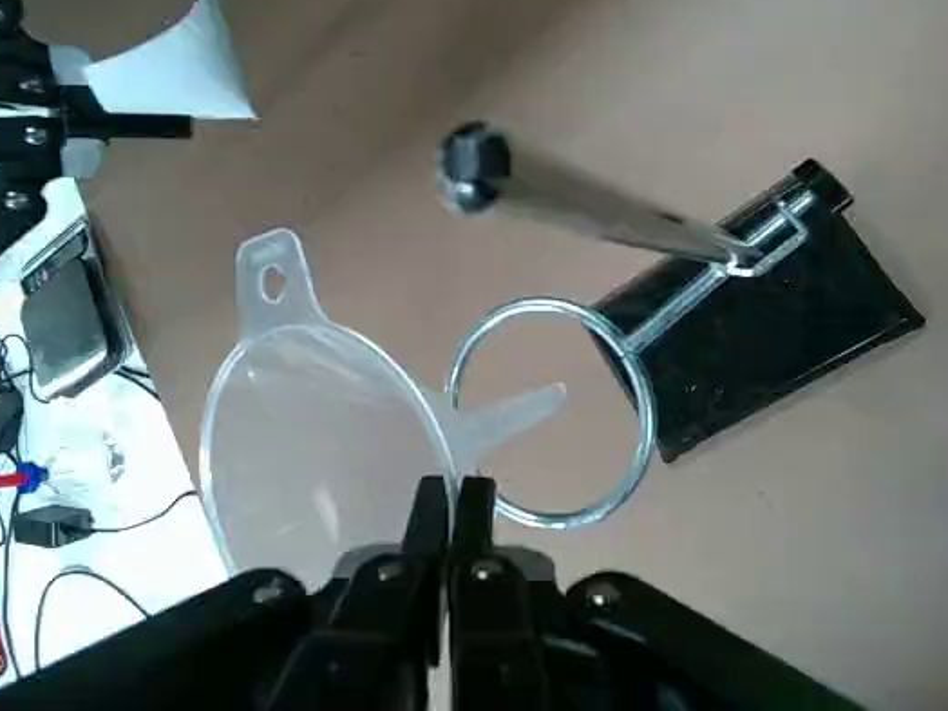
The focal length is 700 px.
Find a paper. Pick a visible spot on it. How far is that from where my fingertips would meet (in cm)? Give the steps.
Where the fingertips would meet: pixel (459, 514), depth ≈ 15.6 cm
Paper: pixel (181, 73), depth ≈ 32.2 cm
Ahead = object depth - fingertip depth = 32.2 - 15.6 = 16.6 cm
Right of the fingertips ≈ -13.7 cm
Down from the fingertips ≈ -14.9 cm
Total distance = √(ahead² + right² + down²) = √(16.6² + (-13.7)² + (-14.9)²) = 26.2 cm
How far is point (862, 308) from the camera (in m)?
0.481
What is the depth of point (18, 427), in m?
0.932
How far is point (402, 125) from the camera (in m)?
0.669
